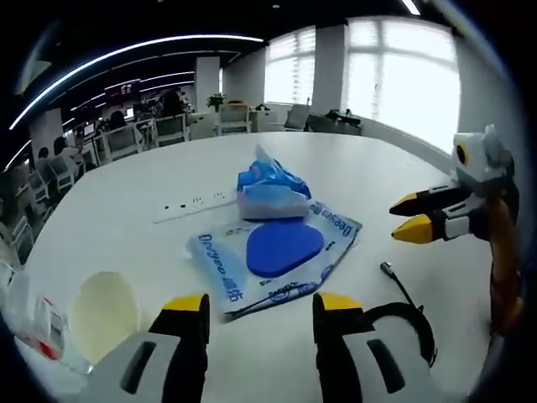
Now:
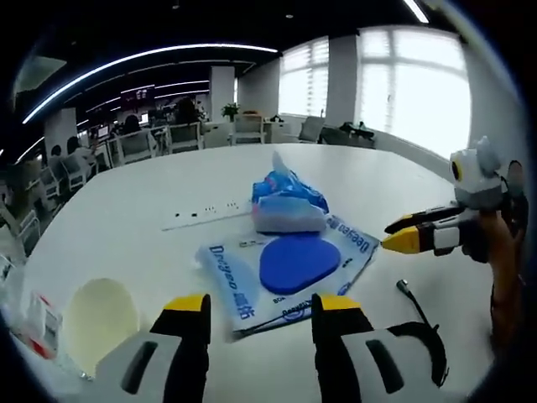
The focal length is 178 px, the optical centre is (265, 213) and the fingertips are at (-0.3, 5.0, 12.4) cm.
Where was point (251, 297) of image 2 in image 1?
[238, 281]
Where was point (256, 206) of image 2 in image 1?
[241, 195]
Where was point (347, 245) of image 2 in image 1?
[330, 229]
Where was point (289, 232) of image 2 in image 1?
[274, 219]
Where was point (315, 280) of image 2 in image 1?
[299, 262]
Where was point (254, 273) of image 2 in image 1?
[241, 258]
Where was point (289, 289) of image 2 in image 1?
[274, 272]
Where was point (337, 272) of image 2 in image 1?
[320, 255]
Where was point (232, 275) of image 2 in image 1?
[221, 261]
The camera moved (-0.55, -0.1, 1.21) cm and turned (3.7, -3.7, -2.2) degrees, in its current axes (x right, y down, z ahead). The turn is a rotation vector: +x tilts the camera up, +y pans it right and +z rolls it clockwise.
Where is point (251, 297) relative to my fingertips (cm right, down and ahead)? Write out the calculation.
Match in image 1: (238, 281)
Lens distortion: small
With the camera's turn undone = (238, 281) rotated by (-3.7, 3.7, 2.2) degrees = (246, 293)
Shift in x = 246 − 251 = -5 px, too small to triangulate
Depth by eye ≈ 16.6 cm
Right of the camera ≈ -1.5 cm
Down from the camera ≈ 8.5 cm
Offset = (right, down, depth) − fingertips = (-1.5, 8.5, 16.6) − (-0.3, 5.0, 12.4) = (-1.2, 3.5, 4.2) cm
Would the fingertips close on that exact spot? no
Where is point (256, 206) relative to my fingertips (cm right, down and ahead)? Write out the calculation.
Match in image 1: (241, 195)
Lens distortion: small
With the camera's turn undone = (241, 195) rotated by (-3.7, 3.7, 2.2) degrees = (253, 206)
Shift in x = 253 − 256 = -3 px, too small to triangulate
Depth by eye ≈ 24.4 cm
Right of the camera ≈ -1.3 cm
Down from the camera ≈ -0.8 cm
Offset = (right, down, depth) − fingertips = (-1.3, -0.8, 24.4) − (-0.3, 5.0, 12.4) = (-1.0, -5.8, 12.0) cm
Would the fingertips close on that exact spot? no
